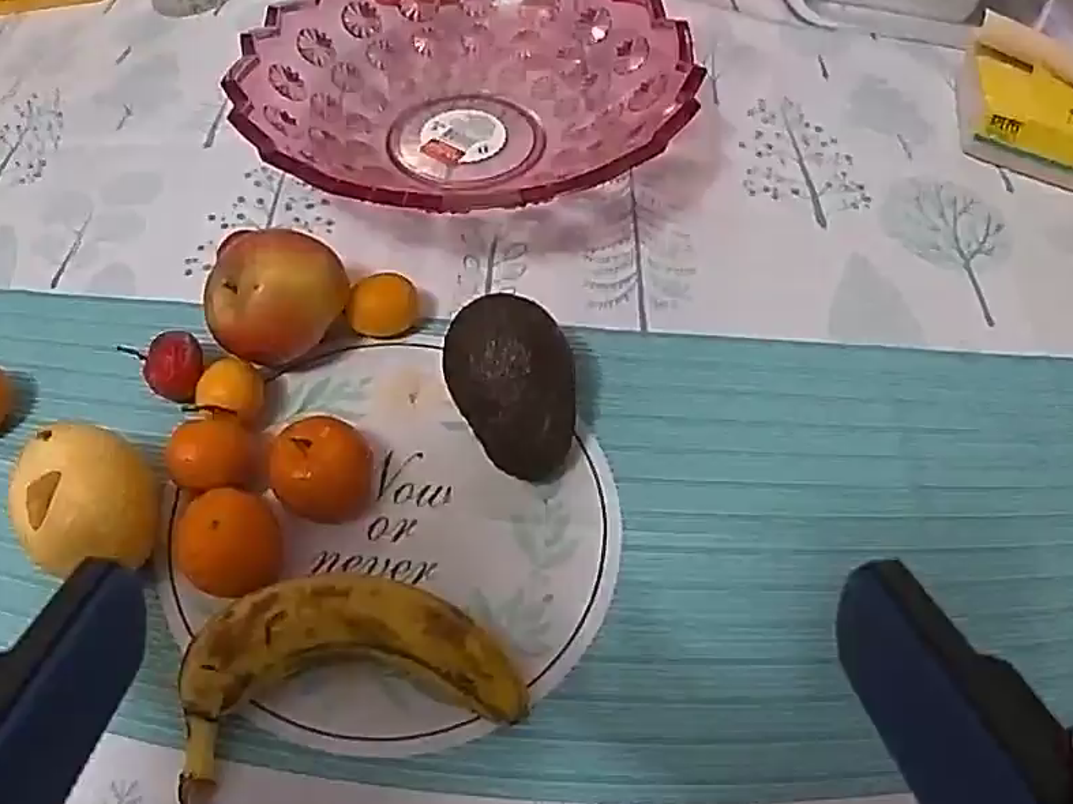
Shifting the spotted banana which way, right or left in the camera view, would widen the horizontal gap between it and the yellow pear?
Right.
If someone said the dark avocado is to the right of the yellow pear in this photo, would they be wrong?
No.
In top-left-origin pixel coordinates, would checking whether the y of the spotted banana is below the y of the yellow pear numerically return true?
No.
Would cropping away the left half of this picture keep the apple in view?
No.
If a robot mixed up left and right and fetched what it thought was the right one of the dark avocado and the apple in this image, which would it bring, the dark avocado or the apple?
The apple.
